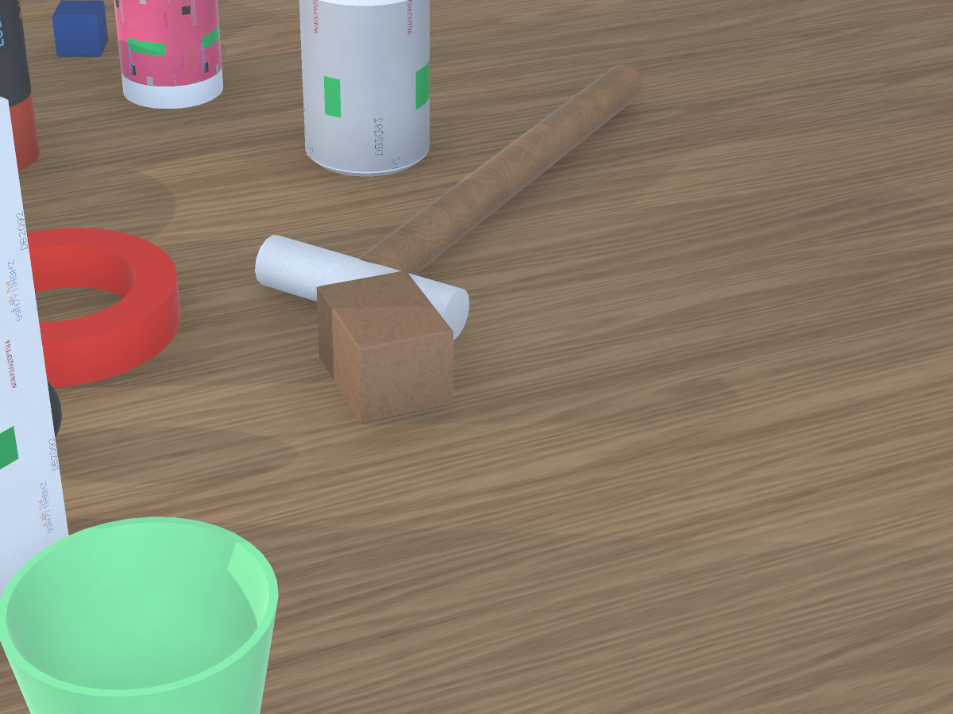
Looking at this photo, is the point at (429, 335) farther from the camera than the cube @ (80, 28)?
no
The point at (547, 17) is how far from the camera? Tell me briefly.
Somewhere near 121.6 centimeters.
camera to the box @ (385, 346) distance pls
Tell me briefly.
Estimated at 75.1 centimeters.
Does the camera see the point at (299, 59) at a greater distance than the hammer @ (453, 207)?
yes
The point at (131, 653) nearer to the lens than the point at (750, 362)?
yes
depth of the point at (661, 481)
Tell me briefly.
73.4 centimeters or so.
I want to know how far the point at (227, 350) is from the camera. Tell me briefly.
Depth: 82.0 centimeters.
